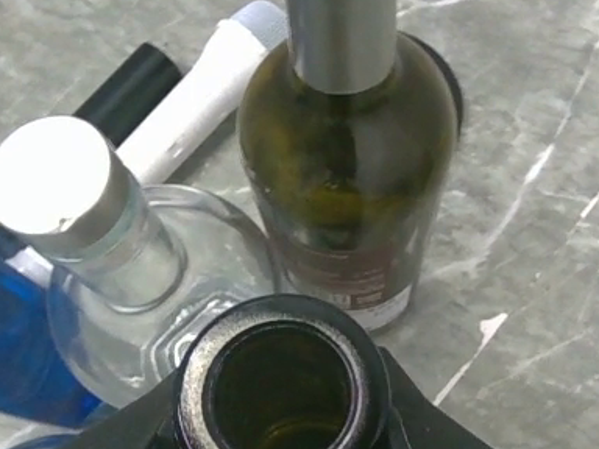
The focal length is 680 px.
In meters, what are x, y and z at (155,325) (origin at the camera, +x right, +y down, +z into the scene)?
(-0.050, 0.035, 0.234)

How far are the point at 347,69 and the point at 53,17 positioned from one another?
37.9 centimetres

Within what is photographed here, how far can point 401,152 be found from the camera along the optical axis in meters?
0.208

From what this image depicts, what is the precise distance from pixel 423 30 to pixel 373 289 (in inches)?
9.71

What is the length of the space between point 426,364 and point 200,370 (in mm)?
296

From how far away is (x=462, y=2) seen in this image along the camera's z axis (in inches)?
18.52

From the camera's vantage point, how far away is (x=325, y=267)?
0.839ft

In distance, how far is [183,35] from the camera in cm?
47.9

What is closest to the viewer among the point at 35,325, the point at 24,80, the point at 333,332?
the point at 333,332

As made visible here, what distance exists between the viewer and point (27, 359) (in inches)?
10.71

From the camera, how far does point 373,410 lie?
3.98 inches

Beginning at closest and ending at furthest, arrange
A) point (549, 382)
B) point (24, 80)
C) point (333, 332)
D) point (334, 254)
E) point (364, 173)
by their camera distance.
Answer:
point (333, 332) < point (364, 173) < point (334, 254) < point (549, 382) < point (24, 80)

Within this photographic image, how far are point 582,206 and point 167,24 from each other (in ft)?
0.992

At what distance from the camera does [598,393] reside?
0.363 metres

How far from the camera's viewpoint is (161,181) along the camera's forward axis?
416 millimetres

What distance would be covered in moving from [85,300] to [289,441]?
143 mm

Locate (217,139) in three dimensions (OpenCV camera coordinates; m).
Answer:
(-0.052, -0.054, 0.444)

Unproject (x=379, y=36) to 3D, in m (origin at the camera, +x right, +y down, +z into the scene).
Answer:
(0.020, -0.046, 0.171)

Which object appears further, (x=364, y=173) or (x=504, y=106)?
(x=504, y=106)

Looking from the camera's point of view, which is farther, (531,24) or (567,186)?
(531,24)

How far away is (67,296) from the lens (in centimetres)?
26.0

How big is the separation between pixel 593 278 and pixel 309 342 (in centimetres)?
32.9

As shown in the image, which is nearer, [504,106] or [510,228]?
[510,228]
